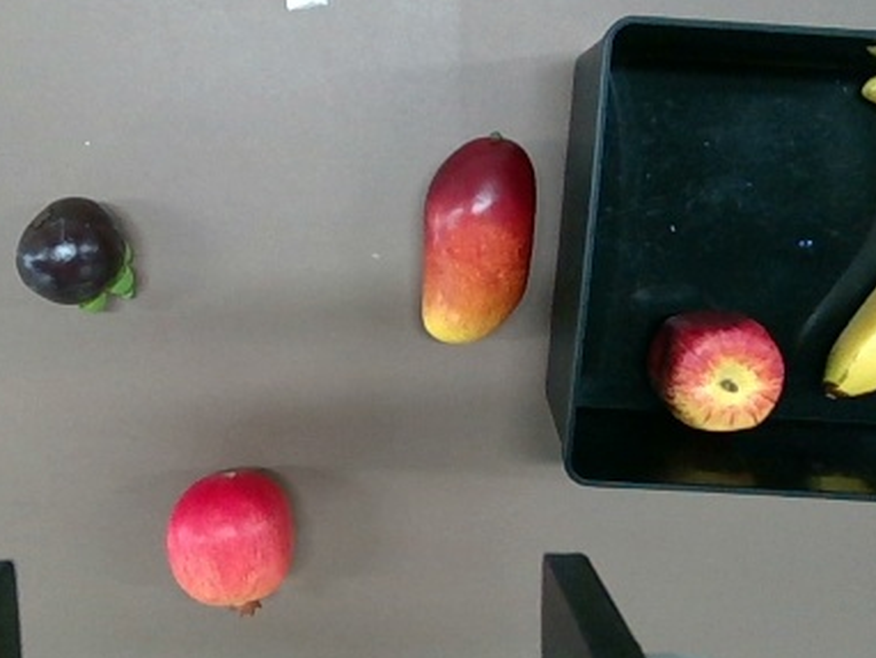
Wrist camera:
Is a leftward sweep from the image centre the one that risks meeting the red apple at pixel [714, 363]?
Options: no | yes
no
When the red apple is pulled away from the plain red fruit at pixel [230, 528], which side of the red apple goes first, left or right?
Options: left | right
right
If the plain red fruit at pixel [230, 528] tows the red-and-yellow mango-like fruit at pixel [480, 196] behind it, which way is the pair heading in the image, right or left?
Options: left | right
left
